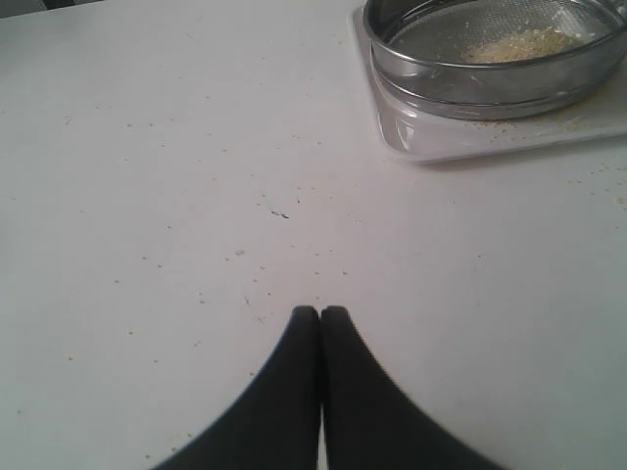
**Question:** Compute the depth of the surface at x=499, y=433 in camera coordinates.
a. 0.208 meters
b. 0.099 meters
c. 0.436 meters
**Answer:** a

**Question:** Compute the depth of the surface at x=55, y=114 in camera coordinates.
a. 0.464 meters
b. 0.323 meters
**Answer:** a

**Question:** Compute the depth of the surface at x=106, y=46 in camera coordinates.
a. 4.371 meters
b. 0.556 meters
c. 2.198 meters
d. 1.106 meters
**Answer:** b

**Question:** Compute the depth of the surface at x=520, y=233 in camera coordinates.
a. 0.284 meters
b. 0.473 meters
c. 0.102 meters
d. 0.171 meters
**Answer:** a

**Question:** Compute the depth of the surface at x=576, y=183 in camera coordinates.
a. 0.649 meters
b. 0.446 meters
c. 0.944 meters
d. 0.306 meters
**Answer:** d

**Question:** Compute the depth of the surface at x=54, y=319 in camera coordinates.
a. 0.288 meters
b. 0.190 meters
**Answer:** a

